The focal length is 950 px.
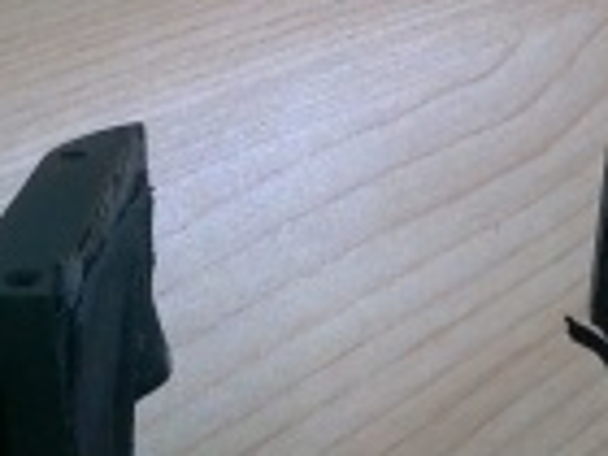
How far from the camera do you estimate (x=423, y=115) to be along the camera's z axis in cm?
17.8

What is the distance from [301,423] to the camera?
15.0 cm

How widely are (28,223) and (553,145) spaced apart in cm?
12.9

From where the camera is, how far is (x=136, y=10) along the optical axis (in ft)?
0.545

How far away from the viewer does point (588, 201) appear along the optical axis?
18.4 centimetres

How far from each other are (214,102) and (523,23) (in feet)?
0.231

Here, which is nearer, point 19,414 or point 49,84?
point 19,414

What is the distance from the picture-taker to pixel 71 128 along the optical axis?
15.5cm

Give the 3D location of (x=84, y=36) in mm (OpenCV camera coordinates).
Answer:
(-38, -33, 161)

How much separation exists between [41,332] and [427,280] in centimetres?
10.4

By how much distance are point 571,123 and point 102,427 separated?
134mm

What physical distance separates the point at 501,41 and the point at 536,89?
1.2 centimetres

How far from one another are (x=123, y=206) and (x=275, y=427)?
70 mm

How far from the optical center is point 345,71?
0.577 ft

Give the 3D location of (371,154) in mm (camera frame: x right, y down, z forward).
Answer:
(12, -14, 171)

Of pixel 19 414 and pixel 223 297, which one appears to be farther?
pixel 223 297

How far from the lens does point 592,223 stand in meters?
0.182

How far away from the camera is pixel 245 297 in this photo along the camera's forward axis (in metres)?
0.154

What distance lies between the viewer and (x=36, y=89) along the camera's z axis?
155mm

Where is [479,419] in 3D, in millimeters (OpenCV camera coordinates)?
(29, 32, 160)
